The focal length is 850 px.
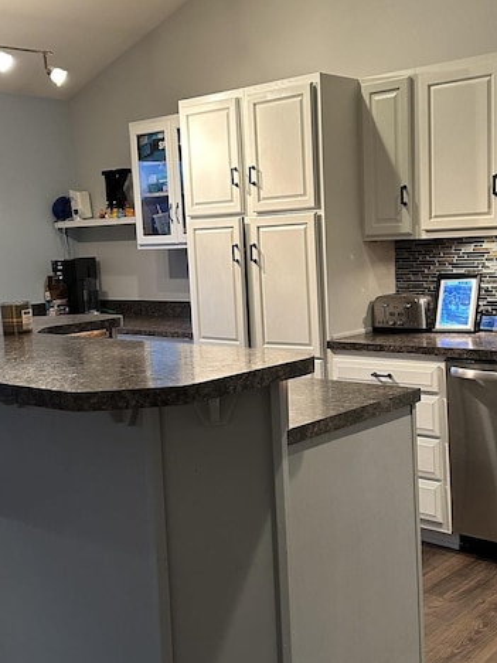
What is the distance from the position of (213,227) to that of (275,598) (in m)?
2.59

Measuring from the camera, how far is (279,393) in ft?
6.23

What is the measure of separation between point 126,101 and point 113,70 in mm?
234

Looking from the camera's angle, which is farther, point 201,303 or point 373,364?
point 201,303

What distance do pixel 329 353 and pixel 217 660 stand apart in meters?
2.06

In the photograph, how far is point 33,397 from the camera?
1.69m

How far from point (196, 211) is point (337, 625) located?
8.67 ft

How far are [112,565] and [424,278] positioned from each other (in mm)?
2529

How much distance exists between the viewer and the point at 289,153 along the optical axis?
12.7ft

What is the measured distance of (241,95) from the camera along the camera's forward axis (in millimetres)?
4054

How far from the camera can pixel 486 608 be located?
302cm

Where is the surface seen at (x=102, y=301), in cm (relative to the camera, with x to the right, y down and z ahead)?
(-99, -21, 576)

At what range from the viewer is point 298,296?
3924 millimetres

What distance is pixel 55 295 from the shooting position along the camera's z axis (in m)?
5.57

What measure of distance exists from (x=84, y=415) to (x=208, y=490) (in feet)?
1.24

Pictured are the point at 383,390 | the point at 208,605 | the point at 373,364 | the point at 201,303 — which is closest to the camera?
the point at 208,605

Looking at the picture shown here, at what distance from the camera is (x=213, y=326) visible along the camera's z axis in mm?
4332

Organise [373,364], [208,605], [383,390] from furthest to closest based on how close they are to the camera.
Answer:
[373,364], [383,390], [208,605]

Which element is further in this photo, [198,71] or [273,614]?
[198,71]

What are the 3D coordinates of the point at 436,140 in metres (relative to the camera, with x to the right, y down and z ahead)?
(0.81, -0.82, 3.66)

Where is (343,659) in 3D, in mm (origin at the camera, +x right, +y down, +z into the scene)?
(239, 827, 2139)

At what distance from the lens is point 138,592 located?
198 centimetres
